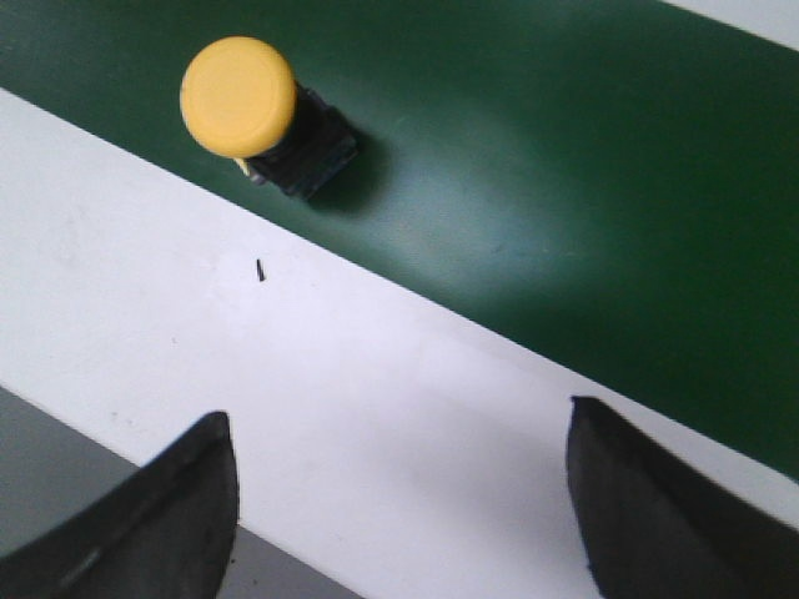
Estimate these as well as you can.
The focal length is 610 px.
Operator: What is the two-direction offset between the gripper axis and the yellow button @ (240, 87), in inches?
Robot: 2.0 left; 2.4 up
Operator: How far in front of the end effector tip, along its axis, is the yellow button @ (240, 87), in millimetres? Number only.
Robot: 98
